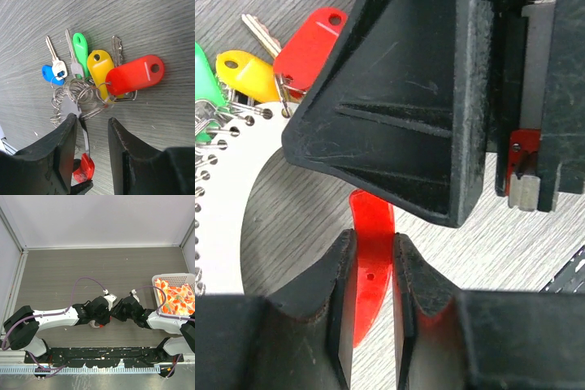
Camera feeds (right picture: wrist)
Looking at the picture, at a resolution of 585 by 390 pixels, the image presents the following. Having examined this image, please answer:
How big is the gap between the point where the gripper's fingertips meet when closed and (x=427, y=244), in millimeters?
68

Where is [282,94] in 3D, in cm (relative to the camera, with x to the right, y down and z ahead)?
(-5.0, -4.6, 16.0)

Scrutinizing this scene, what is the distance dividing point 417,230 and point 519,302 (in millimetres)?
172

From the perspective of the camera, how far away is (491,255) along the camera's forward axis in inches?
8.75

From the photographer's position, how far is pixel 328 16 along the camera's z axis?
0.525 ft

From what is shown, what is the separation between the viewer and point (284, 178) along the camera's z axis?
181 millimetres

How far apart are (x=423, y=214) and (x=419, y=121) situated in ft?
0.080

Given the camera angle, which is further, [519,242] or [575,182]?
[519,242]

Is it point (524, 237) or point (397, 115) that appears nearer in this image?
point (397, 115)

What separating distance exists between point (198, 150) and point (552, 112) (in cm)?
14.9

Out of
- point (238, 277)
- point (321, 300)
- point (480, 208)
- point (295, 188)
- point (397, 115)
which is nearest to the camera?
point (321, 300)

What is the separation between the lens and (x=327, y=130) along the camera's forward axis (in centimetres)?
11.3

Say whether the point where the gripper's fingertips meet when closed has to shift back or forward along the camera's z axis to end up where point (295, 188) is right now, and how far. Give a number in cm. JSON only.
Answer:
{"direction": "forward", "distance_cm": 3.4}

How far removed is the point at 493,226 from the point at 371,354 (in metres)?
0.108

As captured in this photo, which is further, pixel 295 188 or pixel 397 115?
pixel 295 188

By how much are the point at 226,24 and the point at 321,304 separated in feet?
0.496

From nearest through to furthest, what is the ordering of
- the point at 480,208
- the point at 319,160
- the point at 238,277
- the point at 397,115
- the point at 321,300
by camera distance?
the point at 321,300 < the point at 397,115 < the point at 319,160 < the point at 238,277 < the point at 480,208

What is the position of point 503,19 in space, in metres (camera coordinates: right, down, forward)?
(0.026, -0.040, 0.081)

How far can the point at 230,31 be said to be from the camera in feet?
0.534

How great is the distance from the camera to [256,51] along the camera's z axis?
0.167m

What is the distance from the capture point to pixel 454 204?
85 mm

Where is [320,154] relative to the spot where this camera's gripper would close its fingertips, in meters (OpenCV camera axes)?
(-0.016, -0.033, -0.031)

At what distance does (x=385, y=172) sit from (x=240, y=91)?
96 mm

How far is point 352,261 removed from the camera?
10.9 cm

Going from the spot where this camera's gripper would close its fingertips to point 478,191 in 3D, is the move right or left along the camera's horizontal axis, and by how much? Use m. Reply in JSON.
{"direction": "right", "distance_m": 0.031}

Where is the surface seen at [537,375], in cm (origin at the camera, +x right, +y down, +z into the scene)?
(1.3, 1.5, 3.0)

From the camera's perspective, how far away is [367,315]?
0.500 feet
